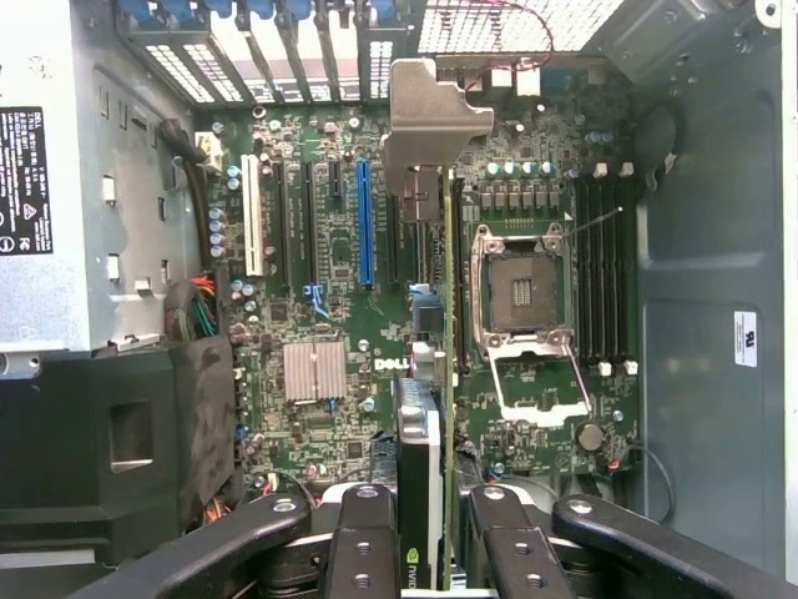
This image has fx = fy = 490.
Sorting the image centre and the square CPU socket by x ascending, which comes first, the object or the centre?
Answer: the centre
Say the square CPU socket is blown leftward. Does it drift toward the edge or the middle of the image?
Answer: the middle
